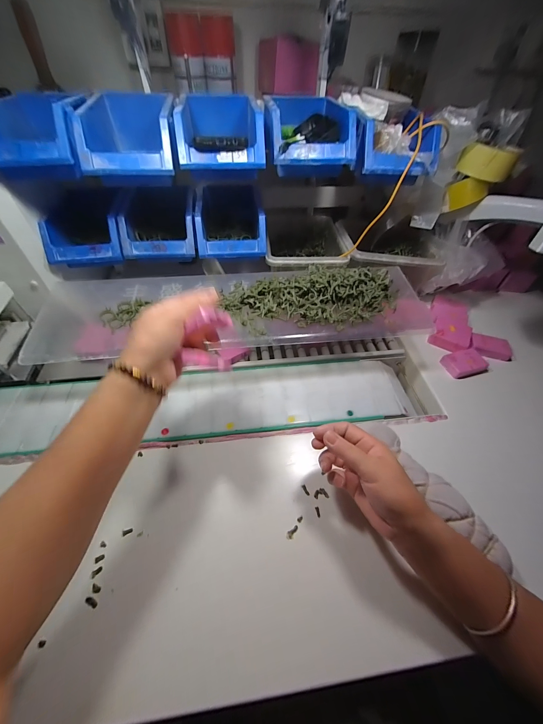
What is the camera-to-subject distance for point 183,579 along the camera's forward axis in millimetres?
308

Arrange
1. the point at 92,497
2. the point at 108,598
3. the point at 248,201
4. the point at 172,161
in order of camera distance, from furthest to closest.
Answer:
the point at 248,201 → the point at 172,161 → the point at 108,598 → the point at 92,497

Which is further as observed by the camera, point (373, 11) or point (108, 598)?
point (373, 11)

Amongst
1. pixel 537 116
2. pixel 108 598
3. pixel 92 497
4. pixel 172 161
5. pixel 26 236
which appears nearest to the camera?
pixel 92 497

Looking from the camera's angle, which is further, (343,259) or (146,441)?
(343,259)

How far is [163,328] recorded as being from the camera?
26.3 cm

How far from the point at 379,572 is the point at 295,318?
0.340m

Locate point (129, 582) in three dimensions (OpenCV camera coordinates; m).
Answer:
(-0.157, 0.245, 0.303)

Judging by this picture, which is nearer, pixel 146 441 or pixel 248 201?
pixel 146 441

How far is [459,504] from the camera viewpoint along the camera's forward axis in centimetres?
31.0

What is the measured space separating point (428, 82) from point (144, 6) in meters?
0.689

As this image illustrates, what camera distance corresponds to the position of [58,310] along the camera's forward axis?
1.478 ft

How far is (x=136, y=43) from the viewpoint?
403 mm

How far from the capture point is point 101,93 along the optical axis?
1.395 ft

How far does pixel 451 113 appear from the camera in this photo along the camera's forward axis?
45.4 cm

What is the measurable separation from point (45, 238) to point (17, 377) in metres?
0.236

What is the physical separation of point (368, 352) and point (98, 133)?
0.560 metres

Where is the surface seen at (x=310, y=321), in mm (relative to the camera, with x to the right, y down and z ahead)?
(61, -62, 421)

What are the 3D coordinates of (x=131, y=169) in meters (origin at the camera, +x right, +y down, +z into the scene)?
(-0.193, -0.265, 0.375)

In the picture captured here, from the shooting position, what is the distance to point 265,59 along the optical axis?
55.6 centimetres

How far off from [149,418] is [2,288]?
1.389 ft

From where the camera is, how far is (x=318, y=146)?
0.395 metres

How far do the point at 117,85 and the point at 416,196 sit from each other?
2.351 ft
